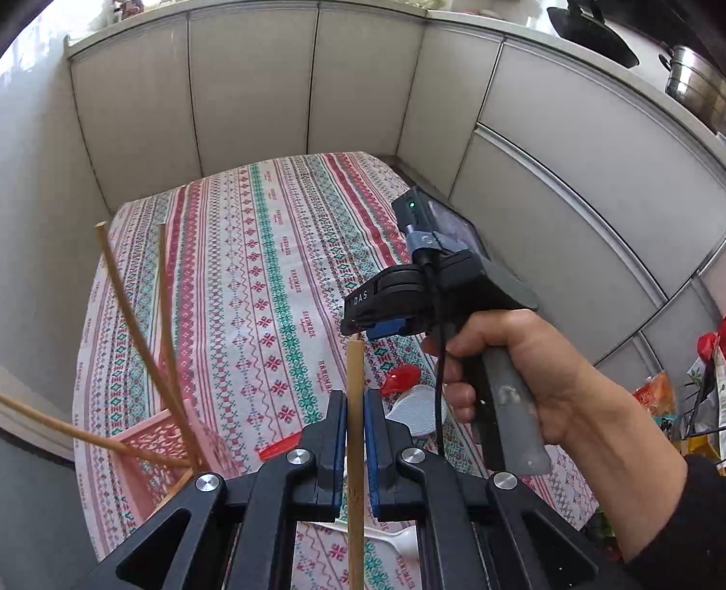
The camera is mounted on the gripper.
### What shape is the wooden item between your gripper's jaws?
Long, thin and straight

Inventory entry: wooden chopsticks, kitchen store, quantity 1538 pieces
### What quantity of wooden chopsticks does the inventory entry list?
The entry lists 1538 pieces.

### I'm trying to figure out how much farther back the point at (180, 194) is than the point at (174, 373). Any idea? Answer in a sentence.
My estimate is 32.4 cm.

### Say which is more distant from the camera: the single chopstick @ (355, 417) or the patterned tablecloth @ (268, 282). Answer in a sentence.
That would be the patterned tablecloth.

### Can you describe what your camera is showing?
Black gripper jaws hold a wooden stick above a patterned cloth with utensils and a pink container, while a person's hand holds a black handheld device nearby.

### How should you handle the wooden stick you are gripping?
Hold it firmly enough that it doesn't slip, but gently enough not to snap it.

